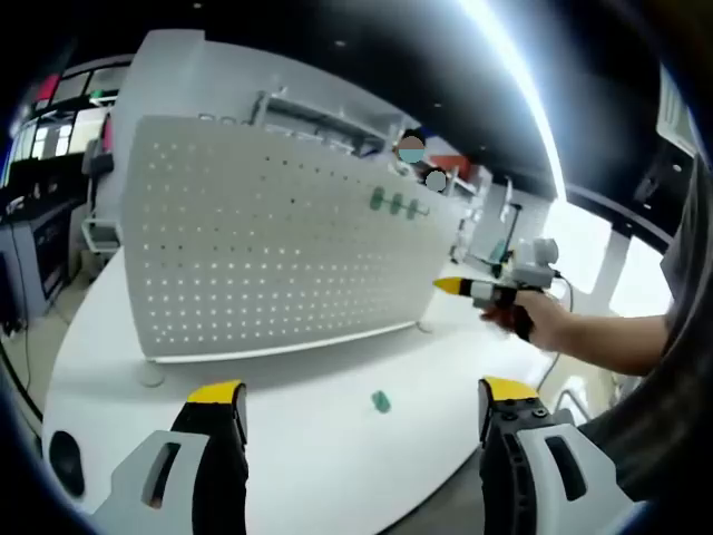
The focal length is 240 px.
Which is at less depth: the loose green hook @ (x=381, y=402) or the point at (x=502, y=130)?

the loose green hook @ (x=381, y=402)

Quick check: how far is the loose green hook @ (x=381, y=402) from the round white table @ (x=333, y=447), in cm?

12.5 centimeters

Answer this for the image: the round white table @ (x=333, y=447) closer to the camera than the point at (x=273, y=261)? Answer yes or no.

yes

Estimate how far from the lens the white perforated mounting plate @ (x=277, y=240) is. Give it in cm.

33.3 centimeters

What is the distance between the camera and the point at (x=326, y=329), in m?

0.476 meters

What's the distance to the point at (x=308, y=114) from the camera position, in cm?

205.6 centimeters

